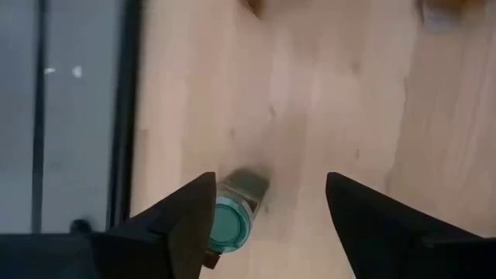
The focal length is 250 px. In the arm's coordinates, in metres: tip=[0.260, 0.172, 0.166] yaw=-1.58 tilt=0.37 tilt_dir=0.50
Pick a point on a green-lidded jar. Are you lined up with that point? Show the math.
Green-lidded jar: pixel (230, 234)
Spot straight below the gripper: (289, 155)
Gap right in the picture ≈ -0.040 m
Gap up in the picture ≈ -0.050 m
Picture right, in the arm's axes = (cos(yaw), sin(yaw)) = (cos(-1.58), sin(-1.58)) = (-0.009, -1.000)
Picture up, in the arm's axes = (-sin(yaw), cos(yaw)) = (1.000, -0.009)
Move = gap right × picture right + gap up × picture up = -0.040 × (-0.009, -1.000) + (-0.050) × (1.000, -0.009) = (-0.050, 0.040) m
Target = tip + move = (0.260, 0.172) + (-0.050, 0.040) = (0.210, 0.212) m
Distance to move = √((-0.050)² + 0.040²) = 0.064 m
Lined up (within 0.02 m)? 0.064 ≥ 0.02, so no
